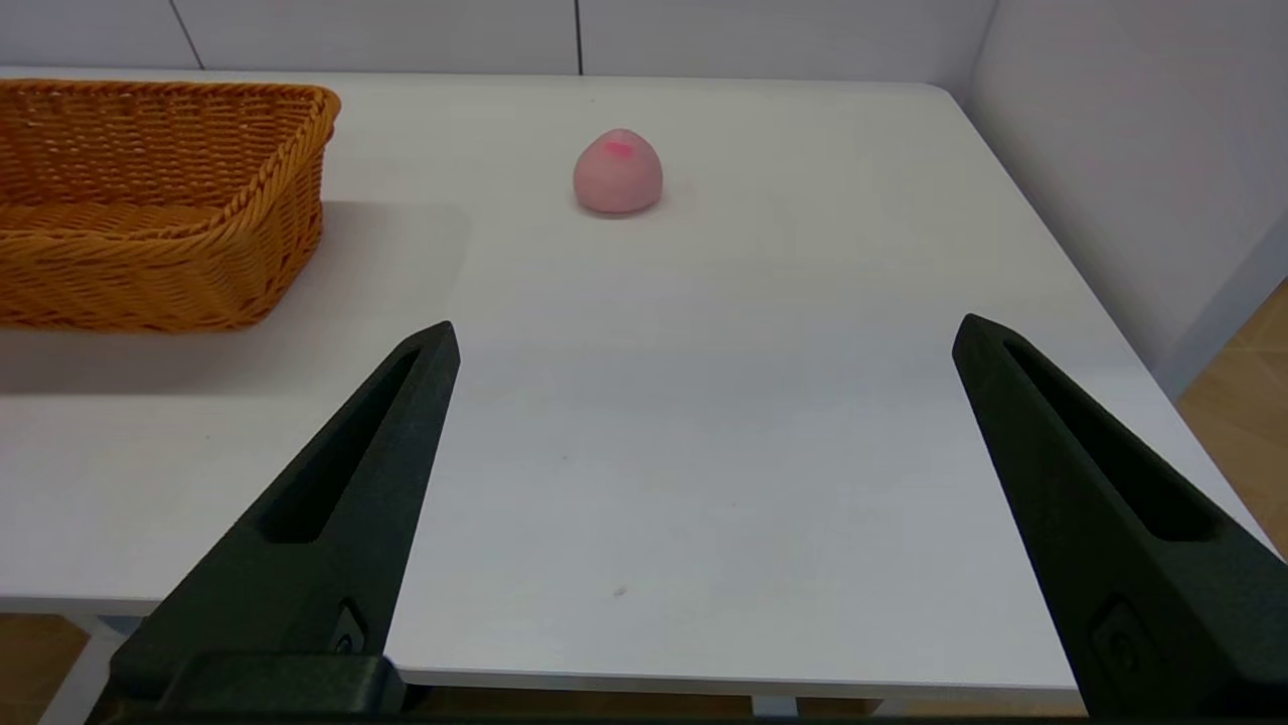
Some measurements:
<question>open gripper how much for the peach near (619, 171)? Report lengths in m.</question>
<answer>Roughly 0.063m</answer>
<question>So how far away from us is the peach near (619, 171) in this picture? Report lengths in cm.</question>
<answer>Roughly 45.5cm</answer>
